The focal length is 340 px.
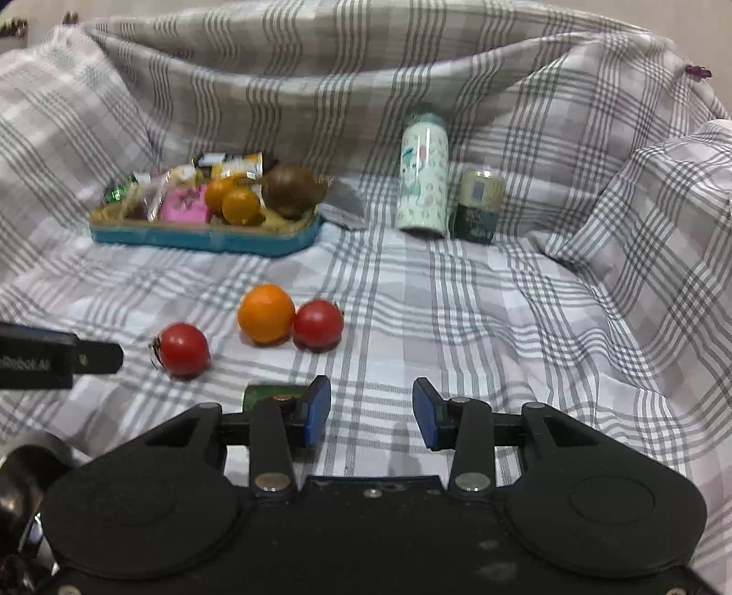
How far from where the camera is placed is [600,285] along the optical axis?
368 millimetres

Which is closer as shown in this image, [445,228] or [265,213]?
[265,213]

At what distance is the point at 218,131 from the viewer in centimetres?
45.7

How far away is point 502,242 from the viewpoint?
0.45 metres

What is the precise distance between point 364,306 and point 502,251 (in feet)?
0.73

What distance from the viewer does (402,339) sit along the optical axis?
10.07 inches

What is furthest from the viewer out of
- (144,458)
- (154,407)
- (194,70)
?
(194,70)

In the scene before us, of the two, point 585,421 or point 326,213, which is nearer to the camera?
point 585,421

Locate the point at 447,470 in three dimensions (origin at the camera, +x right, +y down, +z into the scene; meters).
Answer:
(0.040, 0.092, 0.170)

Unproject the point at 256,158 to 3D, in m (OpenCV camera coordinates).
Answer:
(-0.173, -0.212, 0.450)

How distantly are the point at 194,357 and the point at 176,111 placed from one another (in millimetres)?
478

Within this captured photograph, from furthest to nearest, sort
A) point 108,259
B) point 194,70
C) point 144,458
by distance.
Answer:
point 194,70
point 108,259
point 144,458

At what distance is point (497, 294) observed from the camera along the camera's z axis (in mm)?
325

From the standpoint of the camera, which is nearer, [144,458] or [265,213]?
[144,458]

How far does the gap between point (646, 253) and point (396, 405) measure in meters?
0.31

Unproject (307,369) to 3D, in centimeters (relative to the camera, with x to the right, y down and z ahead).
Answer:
(-4.4, 4.4, 22.0)

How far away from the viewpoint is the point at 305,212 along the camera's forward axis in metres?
0.36

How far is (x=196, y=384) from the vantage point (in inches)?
7.60

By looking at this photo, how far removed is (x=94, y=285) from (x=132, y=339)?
0.361 feet

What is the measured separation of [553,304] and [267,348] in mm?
281

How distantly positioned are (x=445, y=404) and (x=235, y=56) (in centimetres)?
56.1

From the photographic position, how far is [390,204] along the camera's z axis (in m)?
0.46

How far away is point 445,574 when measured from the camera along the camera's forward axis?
3.6 cm
